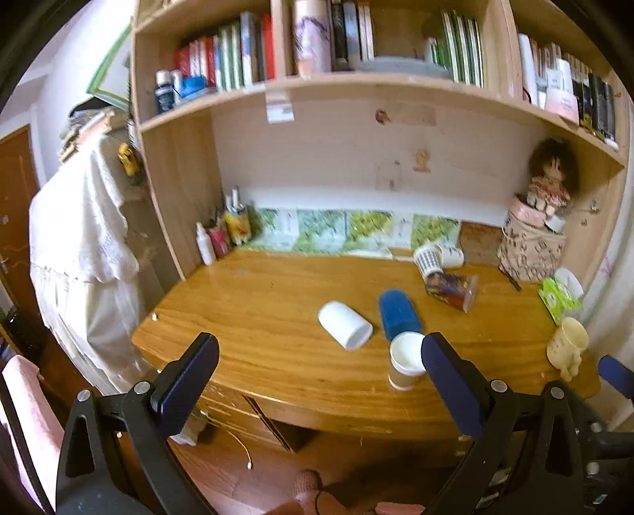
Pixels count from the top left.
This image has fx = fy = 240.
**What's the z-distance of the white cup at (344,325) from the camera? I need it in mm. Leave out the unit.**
431

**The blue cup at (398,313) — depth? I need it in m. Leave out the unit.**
0.437

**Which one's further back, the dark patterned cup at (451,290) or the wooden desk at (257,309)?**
wooden desk

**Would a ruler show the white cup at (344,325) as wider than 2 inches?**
Yes.

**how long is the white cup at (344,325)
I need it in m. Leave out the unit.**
0.110

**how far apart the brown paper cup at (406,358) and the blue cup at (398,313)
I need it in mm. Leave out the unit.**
119

